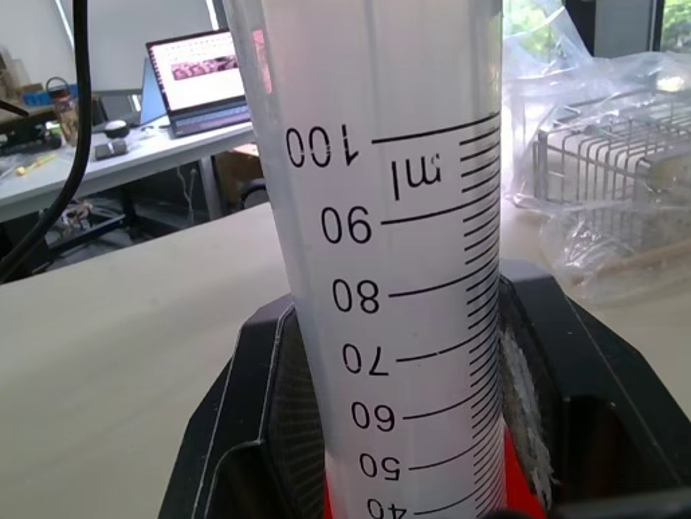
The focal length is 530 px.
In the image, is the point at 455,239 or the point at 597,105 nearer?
the point at 455,239

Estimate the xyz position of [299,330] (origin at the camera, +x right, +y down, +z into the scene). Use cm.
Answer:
(-0.7, 1.1, 8.1)

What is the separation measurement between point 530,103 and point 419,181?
16.57 inches

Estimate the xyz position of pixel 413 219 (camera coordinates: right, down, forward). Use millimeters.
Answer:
(9, -5, 67)

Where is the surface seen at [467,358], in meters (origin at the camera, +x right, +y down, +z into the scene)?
(0.018, 0.015, 0.078)

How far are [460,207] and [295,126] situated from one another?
23mm

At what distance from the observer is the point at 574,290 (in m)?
0.332

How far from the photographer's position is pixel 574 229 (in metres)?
0.349

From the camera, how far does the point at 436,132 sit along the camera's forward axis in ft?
0.212

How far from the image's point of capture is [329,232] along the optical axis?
69 millimetres

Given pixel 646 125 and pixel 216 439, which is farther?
pixel 646 125

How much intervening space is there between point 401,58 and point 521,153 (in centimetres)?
38.8

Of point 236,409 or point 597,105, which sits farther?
point 597,105

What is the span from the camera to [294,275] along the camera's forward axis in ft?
0.249

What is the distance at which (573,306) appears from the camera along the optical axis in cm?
7.1

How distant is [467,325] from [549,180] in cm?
35.5

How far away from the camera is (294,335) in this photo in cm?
8.0

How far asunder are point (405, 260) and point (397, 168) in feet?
0.039

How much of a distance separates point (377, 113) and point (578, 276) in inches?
12.07

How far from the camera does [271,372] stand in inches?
2.71

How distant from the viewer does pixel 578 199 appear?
0.371 m
